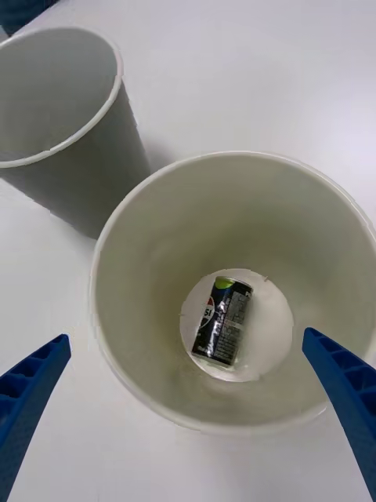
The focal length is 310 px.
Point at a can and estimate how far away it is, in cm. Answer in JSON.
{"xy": [222, 318], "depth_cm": 37.3}
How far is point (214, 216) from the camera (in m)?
0.328
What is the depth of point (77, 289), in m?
0.482
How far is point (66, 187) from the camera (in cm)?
35.3
